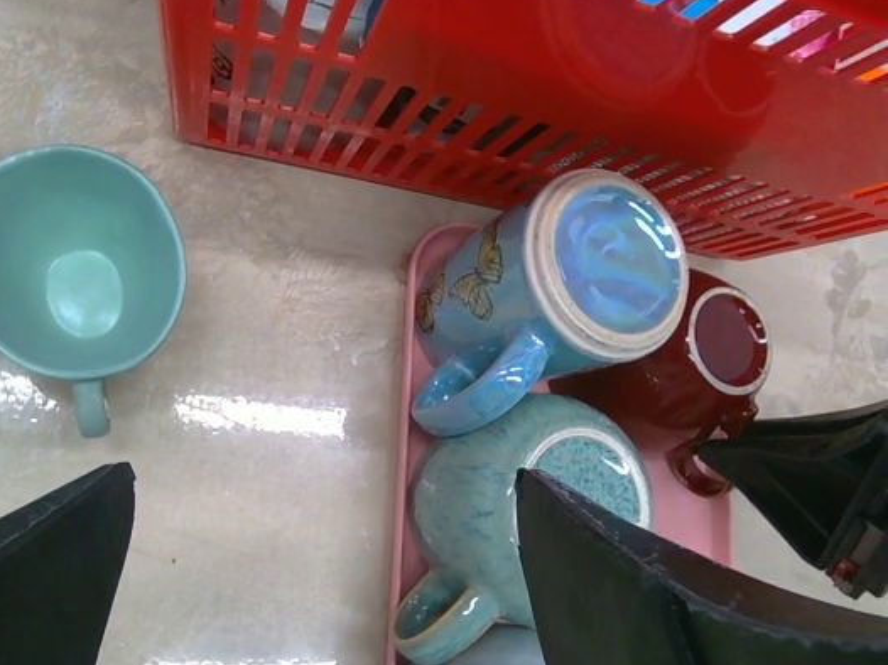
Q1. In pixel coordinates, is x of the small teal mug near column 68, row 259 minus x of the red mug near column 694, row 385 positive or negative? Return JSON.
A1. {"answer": "negative"}

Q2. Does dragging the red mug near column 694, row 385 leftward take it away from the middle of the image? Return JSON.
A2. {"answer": "no"}

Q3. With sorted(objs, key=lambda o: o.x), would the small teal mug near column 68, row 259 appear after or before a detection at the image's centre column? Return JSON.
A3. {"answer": "before"}

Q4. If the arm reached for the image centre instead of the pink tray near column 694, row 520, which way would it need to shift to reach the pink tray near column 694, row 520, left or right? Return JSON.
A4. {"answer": "right"}

